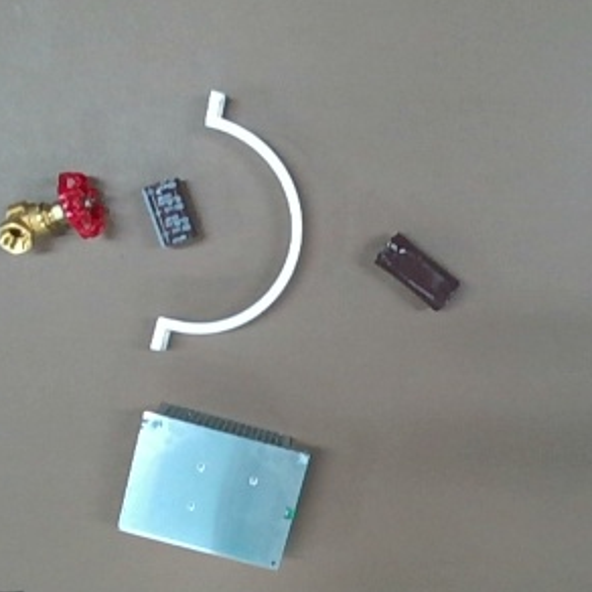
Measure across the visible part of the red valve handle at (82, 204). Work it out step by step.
True span: about 4.9 cm
Edges: (68, 172), (96, 235)
Span in pixels = sqrt((96 - 68)^2 + (235 - 172)^2) = 69 px
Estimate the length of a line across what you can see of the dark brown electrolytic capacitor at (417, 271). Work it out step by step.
True span: about 6.2 cm
Edges: (386, 246), (449, 297)
Span in pixels = sqrt((449 - 386)^2 + (297 - 246)^2) = 81 px
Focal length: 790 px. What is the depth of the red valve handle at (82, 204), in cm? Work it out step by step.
Depth = focal length * true span / span in pixels = 790 * 4.9 / 69 = 56.1 cm
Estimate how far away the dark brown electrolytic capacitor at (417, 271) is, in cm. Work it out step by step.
Depth = focal length * true span / span in pixels = 790 * 6.2 / 81 = 60.5 cm
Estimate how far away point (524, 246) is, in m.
0.608
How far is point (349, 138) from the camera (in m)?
0.597
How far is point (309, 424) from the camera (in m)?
0.635
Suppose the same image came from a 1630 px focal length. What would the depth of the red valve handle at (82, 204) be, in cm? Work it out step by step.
Depth = focal length * true span / span in pixels = 1630 * 4.9 / 69 = 115.8 cm
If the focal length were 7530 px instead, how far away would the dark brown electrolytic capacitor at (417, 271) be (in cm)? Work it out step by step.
Depth = focal length * true span / span in pixels = 7530 * 6.2 / 81 = 576.4 cm
